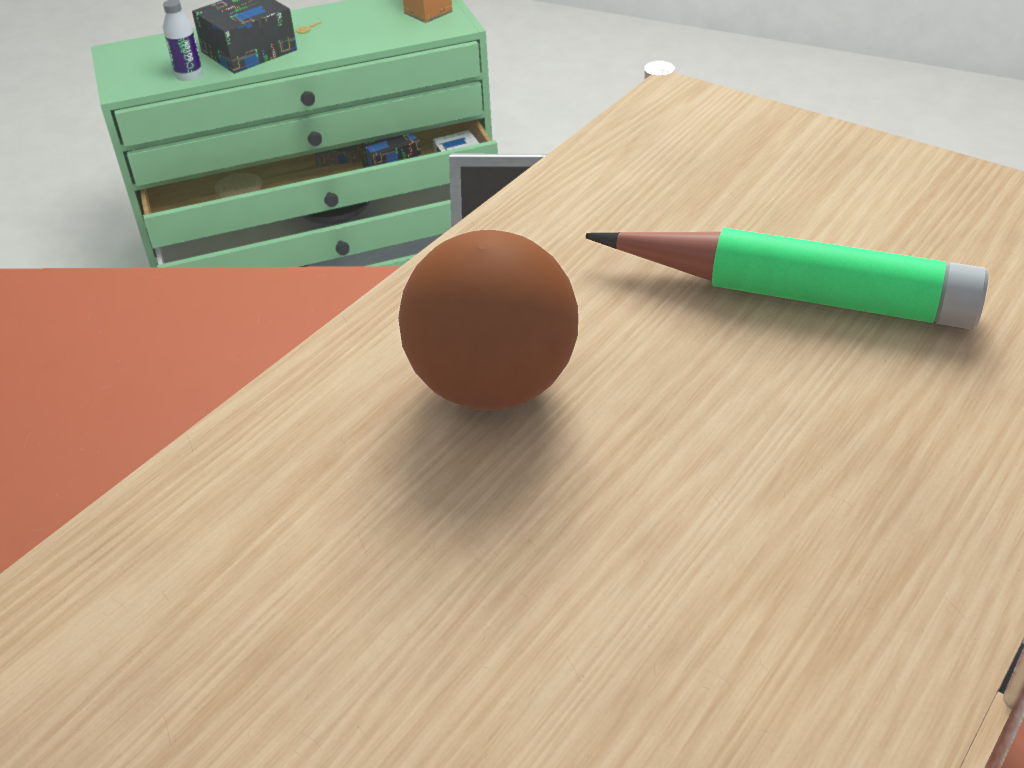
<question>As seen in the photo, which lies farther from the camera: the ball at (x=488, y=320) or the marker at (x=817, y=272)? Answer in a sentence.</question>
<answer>That's the marker.</answer>
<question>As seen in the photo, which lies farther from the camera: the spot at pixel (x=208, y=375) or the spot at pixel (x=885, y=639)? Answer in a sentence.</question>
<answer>That's the spot at pixel (x=208, y=375).</answer>
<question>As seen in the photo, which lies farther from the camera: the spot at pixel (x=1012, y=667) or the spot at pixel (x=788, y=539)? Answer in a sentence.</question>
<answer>That's the spot at pixel (x=1012, y=667).</answer>
